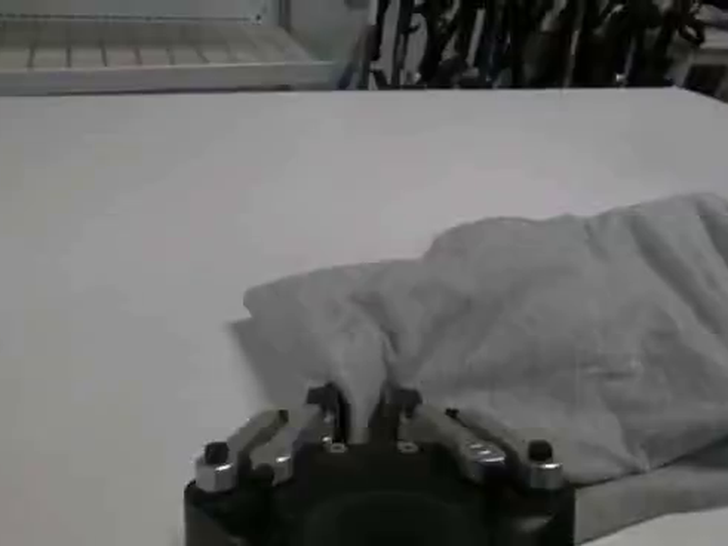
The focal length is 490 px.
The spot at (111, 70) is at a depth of eighty-one centimetres.
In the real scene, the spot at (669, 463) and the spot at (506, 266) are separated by twelve centimetres, point to point.
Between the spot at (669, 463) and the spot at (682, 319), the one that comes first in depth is the spot at (669, 463).
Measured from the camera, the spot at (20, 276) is twenty-eight centimetres away.
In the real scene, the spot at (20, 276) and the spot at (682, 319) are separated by thirty-seven centimetres, point to point.
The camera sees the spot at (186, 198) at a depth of thirty-eight centimetres.
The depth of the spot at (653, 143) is sixty-two centimetres.
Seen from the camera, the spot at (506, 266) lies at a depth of twenty-seven centimetres.
